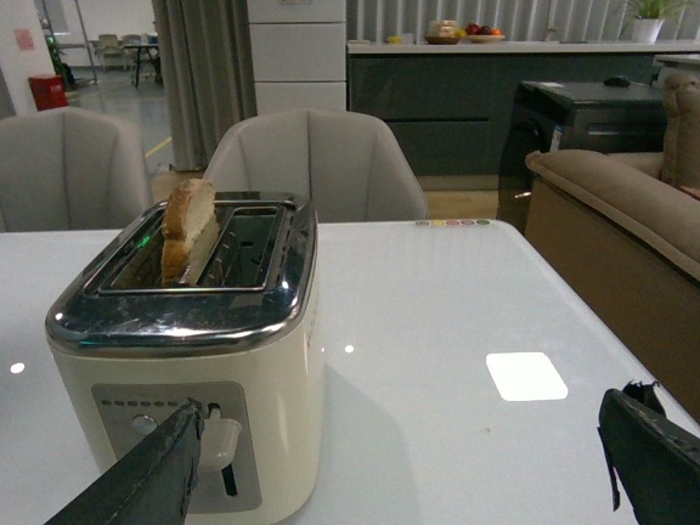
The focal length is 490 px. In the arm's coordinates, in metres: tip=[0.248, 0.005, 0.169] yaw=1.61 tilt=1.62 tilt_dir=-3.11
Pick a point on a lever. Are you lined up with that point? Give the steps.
Lever: pixel (219, 440)
Where the gripper would land if lowered straight down: below the picture
Gap right in the picture ≈ -0.074 m
Gap up in the picture ≈ 0.110 m
Picture right, in the arm's axes = (cos(yaw), sin(yaw)) = (cos(1.61), sin(1.61)) = (-0.039, 0.999)
Picture up, in the arm's axes = (-sin(yaw), cos(yaw)) = (-0.999, -0.039)
Move = gap right * picture right + gap up * picture up = -0.074 * (-0.039, 0.999) + 0.110 * (-0.999, -0.039) = (-0.107, -0.078) m
New position = tip + move = (0.248, 0.005) + (-0.107, -0.078) = (0.141, -0.073) m
Distance to move = sqrt((-0.107)^2 + (-0.078)^2) = 0.132 m
Lined up (within 0.02 m)? 0.132 >= 0.02, so no
